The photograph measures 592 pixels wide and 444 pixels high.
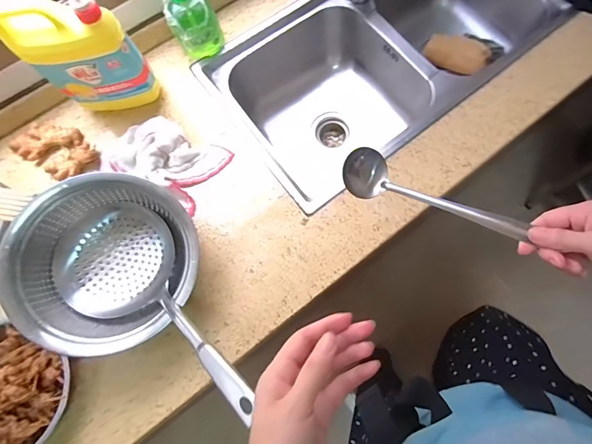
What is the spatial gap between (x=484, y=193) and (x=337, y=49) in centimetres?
130.7

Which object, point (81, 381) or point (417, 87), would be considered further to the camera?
point (417, 87)

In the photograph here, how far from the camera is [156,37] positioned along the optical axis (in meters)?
0.766

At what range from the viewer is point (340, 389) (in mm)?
335

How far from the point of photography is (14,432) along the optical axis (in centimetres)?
59.1

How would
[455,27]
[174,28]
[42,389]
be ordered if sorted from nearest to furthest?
[42,389], [174,28], [455,27]

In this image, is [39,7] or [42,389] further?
[42,389]

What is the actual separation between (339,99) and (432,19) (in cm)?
37.0

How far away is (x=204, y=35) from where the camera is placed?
70.9 cm

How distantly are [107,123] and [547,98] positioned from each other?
0.850 m

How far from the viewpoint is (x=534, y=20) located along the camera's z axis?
30.41 inches

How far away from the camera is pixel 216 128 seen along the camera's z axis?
28.51 inches

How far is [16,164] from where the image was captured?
29.55 inches

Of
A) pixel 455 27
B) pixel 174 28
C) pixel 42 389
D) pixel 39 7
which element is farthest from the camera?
pixel 455 27

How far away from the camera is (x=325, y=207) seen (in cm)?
64.2

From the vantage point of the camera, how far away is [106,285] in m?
0.634

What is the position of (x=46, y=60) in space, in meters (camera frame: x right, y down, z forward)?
(-0.365, -0.243, 0.596)

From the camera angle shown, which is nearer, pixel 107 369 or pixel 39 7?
pixel 39 7

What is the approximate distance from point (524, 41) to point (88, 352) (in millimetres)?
1072

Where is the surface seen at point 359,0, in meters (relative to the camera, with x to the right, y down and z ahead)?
(0.143, -0.493, 0.789)

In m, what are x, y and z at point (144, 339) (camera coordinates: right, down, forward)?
(-0.210, 0.163, 0.579)

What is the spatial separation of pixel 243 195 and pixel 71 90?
332 millimetres

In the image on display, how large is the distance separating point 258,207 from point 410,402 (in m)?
0.387
